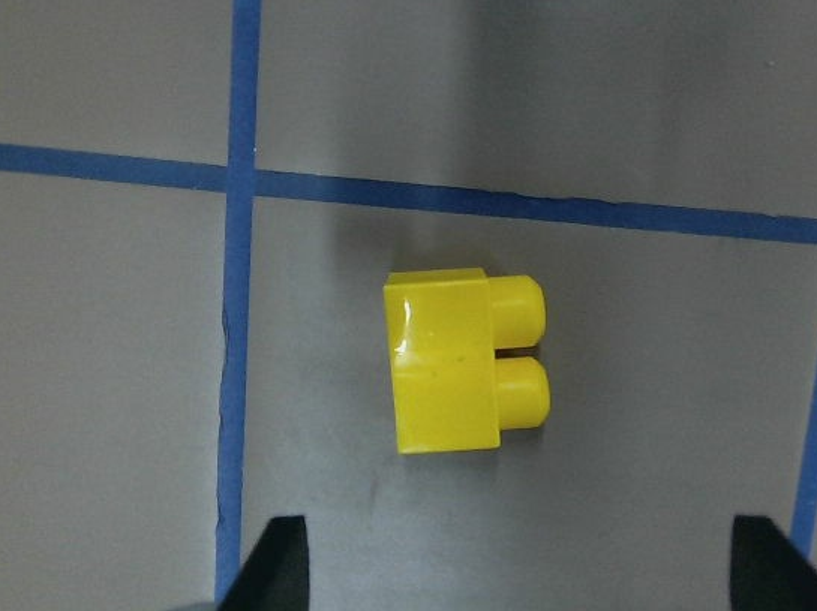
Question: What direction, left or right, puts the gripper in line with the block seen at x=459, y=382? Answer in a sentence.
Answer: To bring the tool in line with the block seen at x=459, y=382, nudge it left.

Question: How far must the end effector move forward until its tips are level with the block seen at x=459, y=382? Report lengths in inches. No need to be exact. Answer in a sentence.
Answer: The along-axis distance from the fingertips to the block seen at x=459, y=382 works out to 3 inches.

